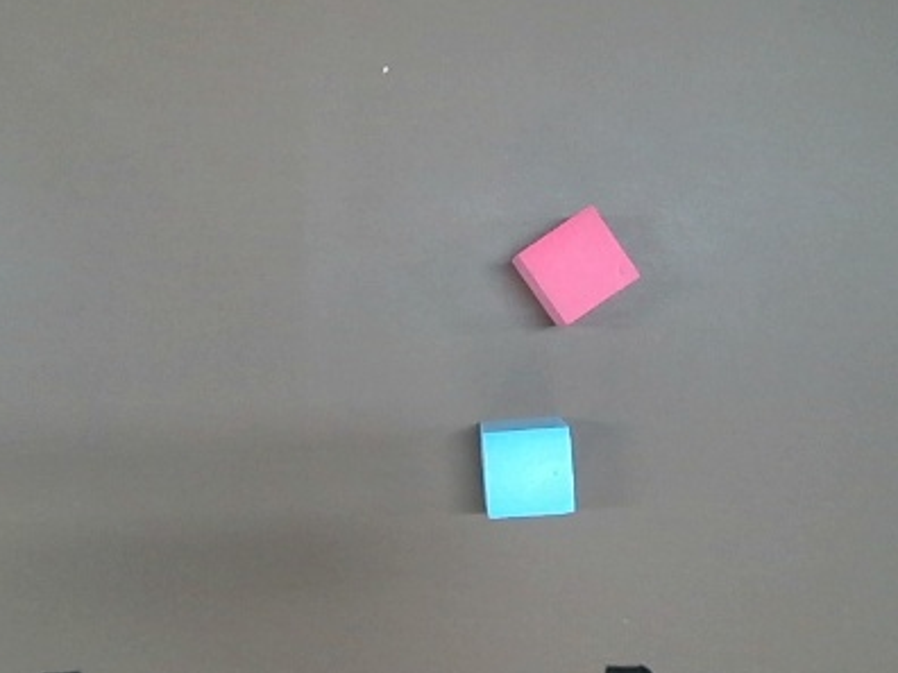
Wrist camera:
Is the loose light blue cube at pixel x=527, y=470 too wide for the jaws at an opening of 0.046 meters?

Yes.

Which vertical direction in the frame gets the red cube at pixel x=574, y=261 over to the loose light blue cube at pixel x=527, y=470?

down

